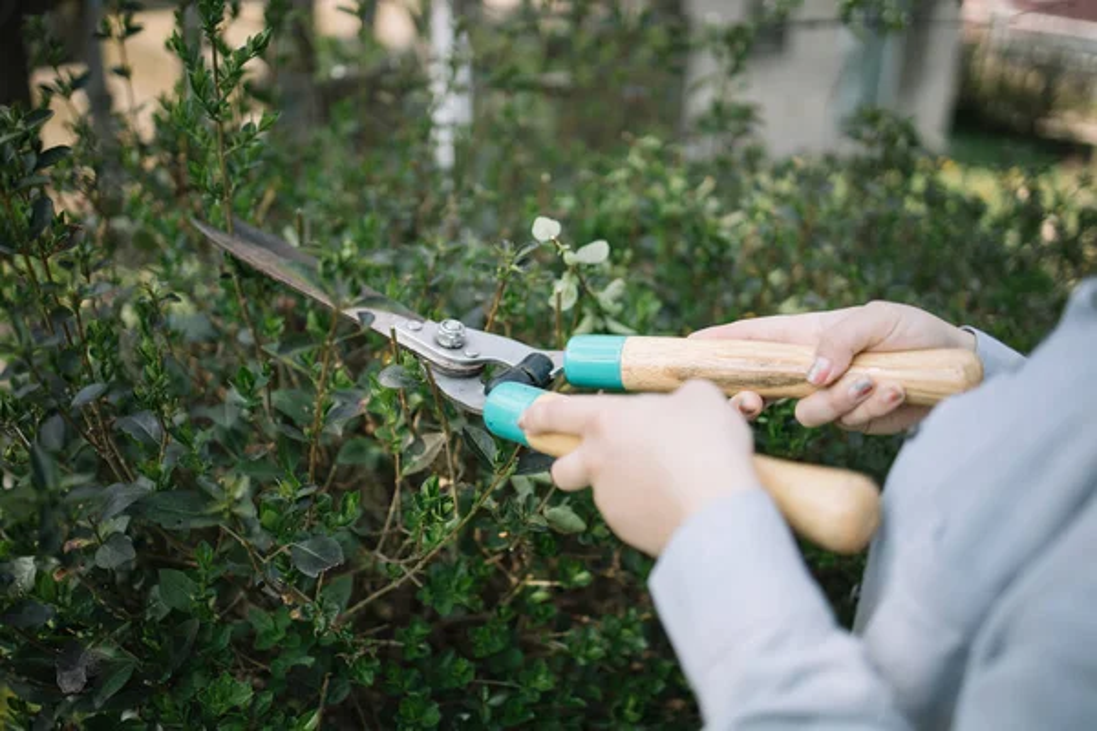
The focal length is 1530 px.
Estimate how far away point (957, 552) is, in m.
0.776
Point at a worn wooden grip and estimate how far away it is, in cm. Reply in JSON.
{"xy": [785, 366], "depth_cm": 93.4}
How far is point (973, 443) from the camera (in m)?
0.795
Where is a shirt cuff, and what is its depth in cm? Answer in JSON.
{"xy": [732, 582], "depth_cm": 78.0}
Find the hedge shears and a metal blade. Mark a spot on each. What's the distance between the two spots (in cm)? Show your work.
Hedge shears: pixel (622, 370), depth: about 96.6 cm
Metal blade: pixel (383, 315), depth: about 106.2 cm
Difference in the image plane: about 16.6 cm
Depth difference = 106.2 - 96.6 = 9.6 cm
Distance = sqrt(difference in the image plane^2 + depth difference^2) = sqrt(16.6^2 + 9.6^2) = 19.2 cm
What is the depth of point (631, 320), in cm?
130.1
